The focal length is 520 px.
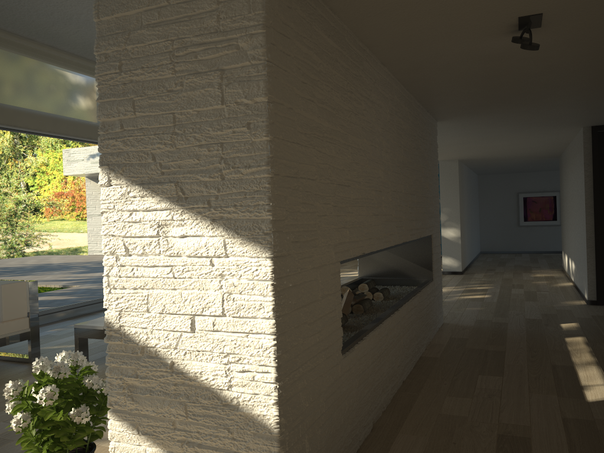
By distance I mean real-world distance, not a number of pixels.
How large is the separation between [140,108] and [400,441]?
1.88 metres

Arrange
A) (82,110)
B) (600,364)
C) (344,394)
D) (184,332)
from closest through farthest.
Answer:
(184,332) → (344,394) → (600,364) → (82,110)

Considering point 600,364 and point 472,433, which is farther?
point 600,364

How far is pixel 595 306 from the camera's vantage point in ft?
18.5

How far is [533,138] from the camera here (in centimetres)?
651

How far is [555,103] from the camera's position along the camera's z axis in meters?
4.38

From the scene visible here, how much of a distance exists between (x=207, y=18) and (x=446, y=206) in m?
7.74

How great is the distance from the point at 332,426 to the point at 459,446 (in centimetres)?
72

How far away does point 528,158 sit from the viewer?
362 inches

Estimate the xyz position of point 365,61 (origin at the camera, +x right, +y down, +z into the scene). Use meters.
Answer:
(0.33, -0.83, 2.73)

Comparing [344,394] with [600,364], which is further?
[600,364]

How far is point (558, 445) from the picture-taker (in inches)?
93.5

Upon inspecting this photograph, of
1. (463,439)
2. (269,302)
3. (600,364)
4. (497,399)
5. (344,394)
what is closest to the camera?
(269,302)

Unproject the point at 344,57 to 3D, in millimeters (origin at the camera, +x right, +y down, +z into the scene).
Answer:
(191, -736, 2373)

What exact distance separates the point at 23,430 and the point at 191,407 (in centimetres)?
68

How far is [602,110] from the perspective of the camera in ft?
15.7

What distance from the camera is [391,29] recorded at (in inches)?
98.0

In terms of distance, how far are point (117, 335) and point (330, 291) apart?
0.82 meters

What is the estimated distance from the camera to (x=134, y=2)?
183 cm

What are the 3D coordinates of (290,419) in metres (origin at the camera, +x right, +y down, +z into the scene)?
(-0.04, 0.65, 1.71)

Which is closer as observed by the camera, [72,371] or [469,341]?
[72,371]

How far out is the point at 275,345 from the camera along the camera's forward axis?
64.6 inches

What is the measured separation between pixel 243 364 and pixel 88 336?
2732 mm
